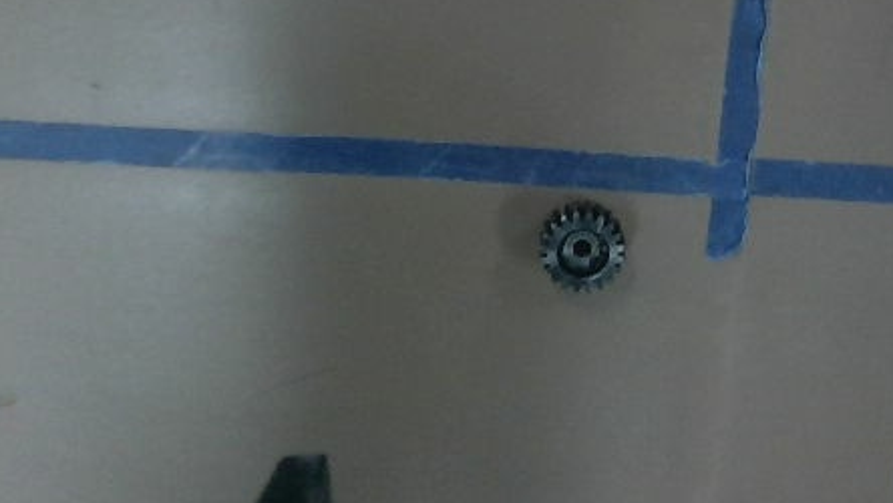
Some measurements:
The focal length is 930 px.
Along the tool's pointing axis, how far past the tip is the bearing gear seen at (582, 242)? 85 mm along the approach axis.
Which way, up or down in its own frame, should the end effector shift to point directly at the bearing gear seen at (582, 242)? It's up.
